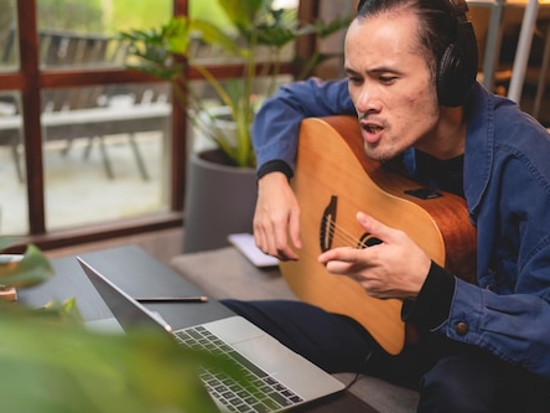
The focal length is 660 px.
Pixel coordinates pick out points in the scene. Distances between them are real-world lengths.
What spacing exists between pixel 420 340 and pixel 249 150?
53.7 inches

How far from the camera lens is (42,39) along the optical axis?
2433mm

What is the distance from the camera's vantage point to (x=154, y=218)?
2840 millimetres

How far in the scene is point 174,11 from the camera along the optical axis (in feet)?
8.80

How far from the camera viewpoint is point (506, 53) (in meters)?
2.24

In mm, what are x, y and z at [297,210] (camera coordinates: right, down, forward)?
(53, 9, 1541)

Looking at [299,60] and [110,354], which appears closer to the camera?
[110,354]

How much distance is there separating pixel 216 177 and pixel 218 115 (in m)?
0.57

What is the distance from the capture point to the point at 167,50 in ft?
8.03

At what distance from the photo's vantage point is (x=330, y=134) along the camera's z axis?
5.43 ft

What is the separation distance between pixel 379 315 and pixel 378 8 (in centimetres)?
64

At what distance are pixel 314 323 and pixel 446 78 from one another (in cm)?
60

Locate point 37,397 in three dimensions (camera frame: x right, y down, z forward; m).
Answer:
(-0.09, 0.07, 0.24)

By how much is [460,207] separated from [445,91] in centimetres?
23

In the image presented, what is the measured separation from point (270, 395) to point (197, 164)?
1.52 m

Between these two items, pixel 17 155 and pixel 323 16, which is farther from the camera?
pixel 323 16

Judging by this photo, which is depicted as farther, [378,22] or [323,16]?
[323,16]

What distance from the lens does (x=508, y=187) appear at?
47.8 inches

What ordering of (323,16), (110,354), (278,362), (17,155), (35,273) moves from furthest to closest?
(323,16) → (17,155) → (278,362) → (35,273) → (110,354)

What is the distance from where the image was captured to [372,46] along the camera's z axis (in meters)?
1.28

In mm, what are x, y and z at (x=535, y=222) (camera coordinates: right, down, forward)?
(445, 28, 1151)

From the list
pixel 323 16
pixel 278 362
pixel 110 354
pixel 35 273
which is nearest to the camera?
pixel 110 354

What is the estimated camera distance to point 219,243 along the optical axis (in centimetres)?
244
